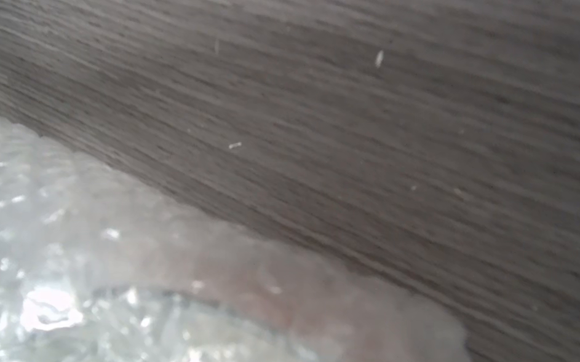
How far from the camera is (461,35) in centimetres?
8.5

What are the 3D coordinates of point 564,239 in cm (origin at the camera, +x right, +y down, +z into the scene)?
(5.4, 1.1, 8.3)

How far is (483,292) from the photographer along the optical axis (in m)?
0.091

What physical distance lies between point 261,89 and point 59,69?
7.2 centimetres

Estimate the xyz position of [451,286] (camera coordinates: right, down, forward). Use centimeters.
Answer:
(3.6, 2.3, 9.4)

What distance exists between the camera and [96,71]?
0.411ft

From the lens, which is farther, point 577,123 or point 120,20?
point 120,20

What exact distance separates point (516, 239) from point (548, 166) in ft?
0.049

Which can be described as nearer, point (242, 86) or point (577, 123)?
point (577, 123)

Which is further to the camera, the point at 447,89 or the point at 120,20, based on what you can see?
the point at 120,20

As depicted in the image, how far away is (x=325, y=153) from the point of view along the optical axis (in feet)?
0.330

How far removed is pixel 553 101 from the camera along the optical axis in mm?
80

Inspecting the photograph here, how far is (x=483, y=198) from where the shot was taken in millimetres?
88

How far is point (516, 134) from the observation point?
8.4cm

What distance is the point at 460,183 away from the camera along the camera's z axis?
8.9 centimetres

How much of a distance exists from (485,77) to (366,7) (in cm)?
2.8

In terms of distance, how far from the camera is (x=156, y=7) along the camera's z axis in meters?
0.113

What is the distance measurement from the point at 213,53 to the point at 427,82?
2.09 inches

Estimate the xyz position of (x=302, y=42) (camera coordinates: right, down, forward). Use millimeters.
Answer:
(3, -29, 98)

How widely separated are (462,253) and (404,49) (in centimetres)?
4.3
